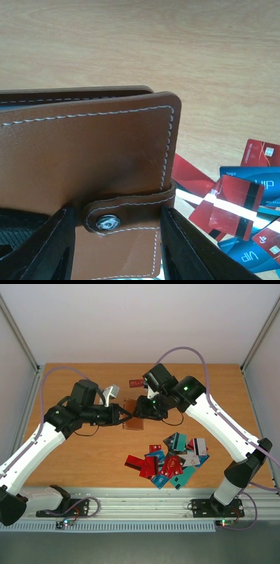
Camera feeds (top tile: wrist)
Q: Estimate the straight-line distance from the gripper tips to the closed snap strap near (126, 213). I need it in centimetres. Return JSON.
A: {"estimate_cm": 0.6}
